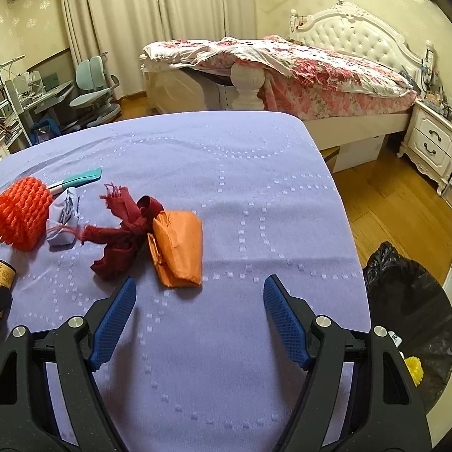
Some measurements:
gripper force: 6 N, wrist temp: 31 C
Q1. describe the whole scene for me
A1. A table with a purple-blue cloth has a red knitted item, a teal-handled object, a crumpled pale piece, a dark red cloth and an orange folded packet on its left side. Behind it are a white bed with a red floral cover, a nightstand, and a desk with an office chair by the curtains. A bin with a black bag sits on the wooden floor to the right.

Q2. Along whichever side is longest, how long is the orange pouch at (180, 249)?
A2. 5.0 cm

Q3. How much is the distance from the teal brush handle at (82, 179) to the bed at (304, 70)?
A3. 67.5 cm

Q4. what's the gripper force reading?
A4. 6 N

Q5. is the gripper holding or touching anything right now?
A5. No, the jaws are open with nothing between them.

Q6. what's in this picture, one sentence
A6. A gripper with blue pads reaches over a purple-covered table with a few small items on it, in a bedroom.

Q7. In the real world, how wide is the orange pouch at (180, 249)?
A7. 3.2 cm

